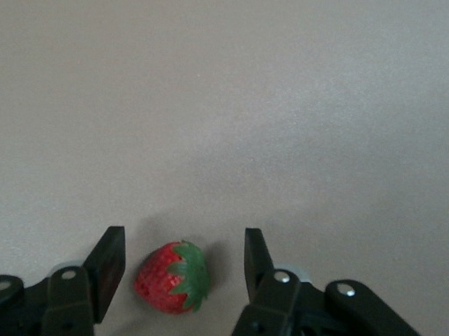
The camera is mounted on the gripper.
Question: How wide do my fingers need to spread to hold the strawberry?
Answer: The real-world width of the strawberry is close to 0.030m.

